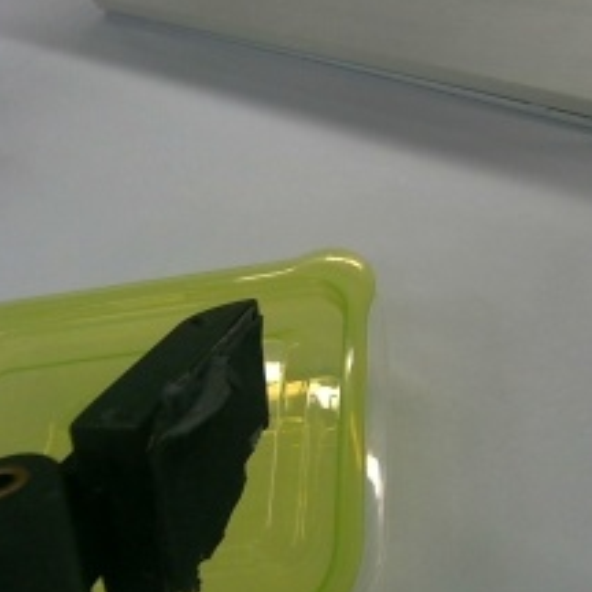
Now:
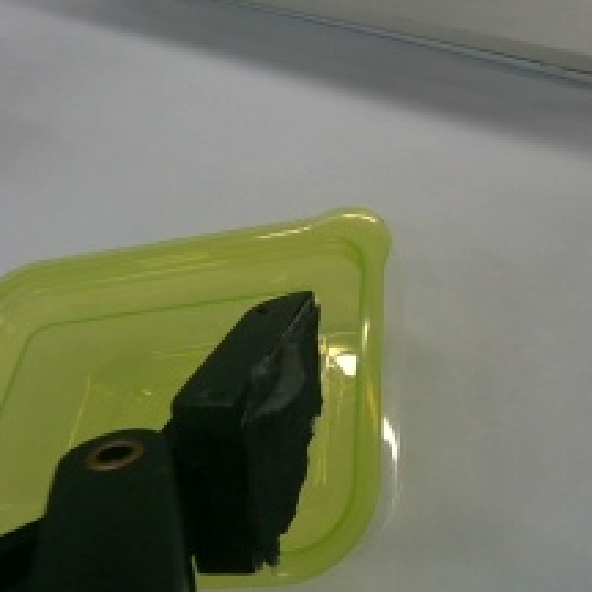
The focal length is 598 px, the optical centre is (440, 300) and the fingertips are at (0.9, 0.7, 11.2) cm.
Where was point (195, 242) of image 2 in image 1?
[171, 283]
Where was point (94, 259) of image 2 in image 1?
[62, 300]
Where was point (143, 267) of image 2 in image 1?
[116, 308]
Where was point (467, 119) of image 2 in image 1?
[451, 158]
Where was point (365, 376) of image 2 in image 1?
[348, 418]
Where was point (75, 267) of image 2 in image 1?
[41, 308]
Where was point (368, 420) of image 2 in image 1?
[351, 465]
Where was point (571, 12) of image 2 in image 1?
[555, 53]
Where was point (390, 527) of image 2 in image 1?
[377, 589]
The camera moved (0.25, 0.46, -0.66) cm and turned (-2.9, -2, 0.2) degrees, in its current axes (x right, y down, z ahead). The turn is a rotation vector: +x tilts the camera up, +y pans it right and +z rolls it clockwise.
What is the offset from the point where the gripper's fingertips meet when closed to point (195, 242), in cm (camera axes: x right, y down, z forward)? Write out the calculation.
Match in image 1: (171, 283)
Lens distortion: small
Corrected for the turn = (171, 283) rotated by (2.9, 2, -0.2) degrees = (195, 254)
Parallax in y = 254 − 242 = 12 px
Pixels from centre = 254 − 300 = -46 px
Depth = (focal length × move down − pixels from centre × move ahead) ÷ parallax = (598 × 0.46 − (-46) × (-0.66)) ÷ 12 = (275.08 − 30.36) ÷ 12 = 244.72 ÷ 12 = 20.4 cm
Right of the camera = (x − centre x) × depth ÷ focal length = (195 − 440) × 20.4 ÷ 598 = -8.4 cm
Down from the camera = (y − centre y) × depth ÷ focal length = (242 − 300) × 20.4 ÷ 598 = -2.0 cm
From the fingertips = (right, down, depth) − fingertips = (-8.4, -2.0, 20.4) − (0.9, 0.7, 11.2) = (-9.3, -2.7, 9.2) cm
Between the fingers? no
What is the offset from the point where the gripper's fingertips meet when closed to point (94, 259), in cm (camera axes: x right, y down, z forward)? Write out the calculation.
Match in image 1: (62, 300)
Lens distortion: small, but the point shifts too little to triangulate reliably
Estimated depth ≈ 20.9 cm
Right of the camera = (x − centre x) × depth ÷ focal length = (94 − 440) × 20.9 ÷ 598 = -12.1 cm
Down from the camera = (y − centre y) × depth ÷ focal length = (259 − 300) × 20.9 ÷ 598 = -1.4 cm
From the fingertips = (right, down, depth) − fingertips = (-12.1, -1.4, 20.9) − (0.9, 0.7, 11.2) = (-13.0, -2.1, 9.7) cm
Between the fingers? no
